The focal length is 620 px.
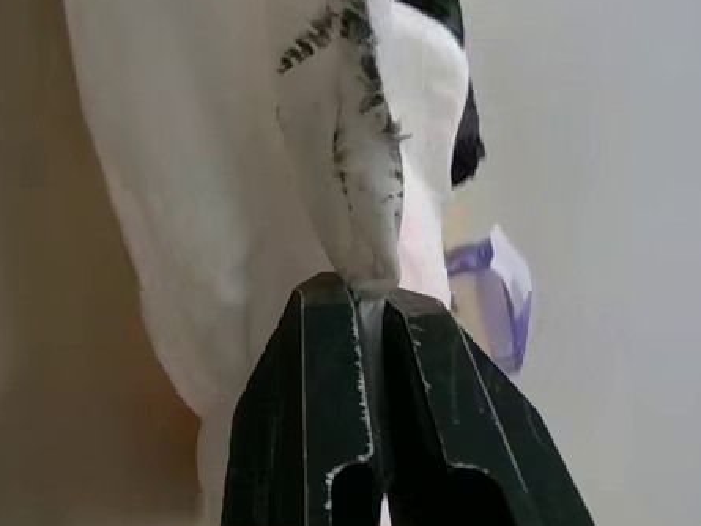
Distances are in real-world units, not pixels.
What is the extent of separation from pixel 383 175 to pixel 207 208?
4.4 centimetres

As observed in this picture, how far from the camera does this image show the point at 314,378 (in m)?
0.066

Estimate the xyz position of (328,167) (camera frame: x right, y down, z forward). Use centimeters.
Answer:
(-0.3, -1.2, 7.6)

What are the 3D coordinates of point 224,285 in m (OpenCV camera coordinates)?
(-0.022, 0.004, 0.108)

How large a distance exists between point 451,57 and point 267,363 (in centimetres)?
10.1

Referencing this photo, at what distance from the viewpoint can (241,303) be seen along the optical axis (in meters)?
0.107

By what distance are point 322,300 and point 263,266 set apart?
32mm

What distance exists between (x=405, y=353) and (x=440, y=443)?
0.013 metres

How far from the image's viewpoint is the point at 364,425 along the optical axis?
6.2cm

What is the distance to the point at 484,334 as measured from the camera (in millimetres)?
492

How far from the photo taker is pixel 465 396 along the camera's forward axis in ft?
0.216

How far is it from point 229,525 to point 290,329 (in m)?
0.022

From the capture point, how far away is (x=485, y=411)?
0.212 ft

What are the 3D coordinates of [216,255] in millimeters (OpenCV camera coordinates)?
(-23, -1, 109)

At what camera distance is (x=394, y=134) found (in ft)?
0.239

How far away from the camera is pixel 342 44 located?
0.070 m

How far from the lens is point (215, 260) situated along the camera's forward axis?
109 mm
